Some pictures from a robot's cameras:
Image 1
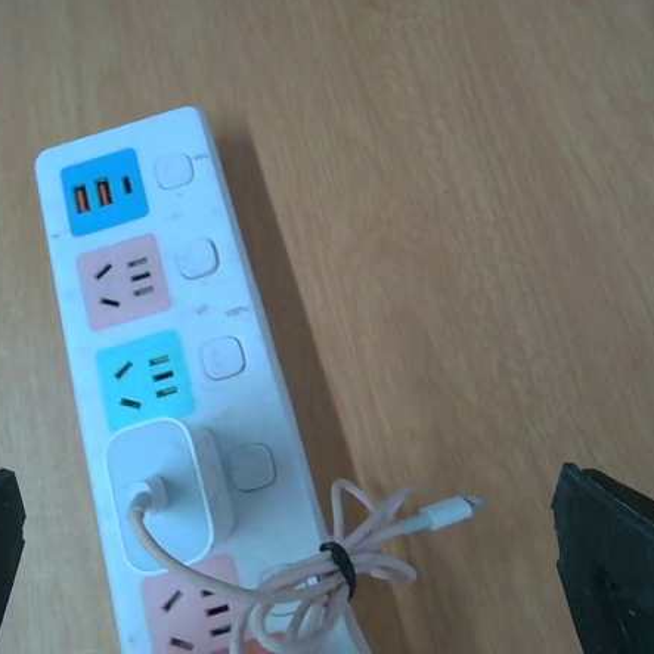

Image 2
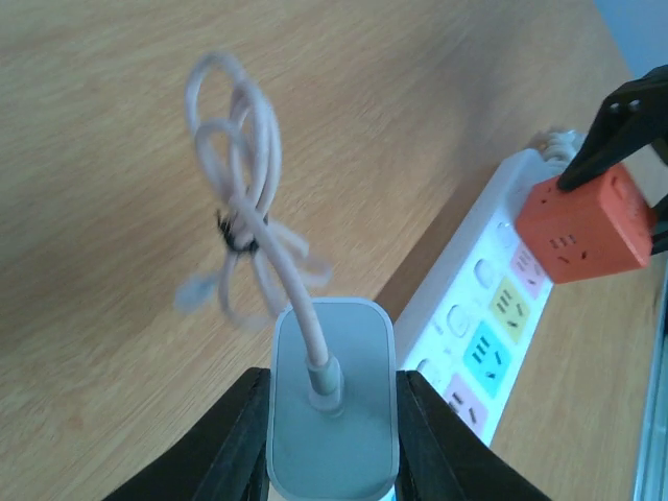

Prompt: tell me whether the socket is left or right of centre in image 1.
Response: Left

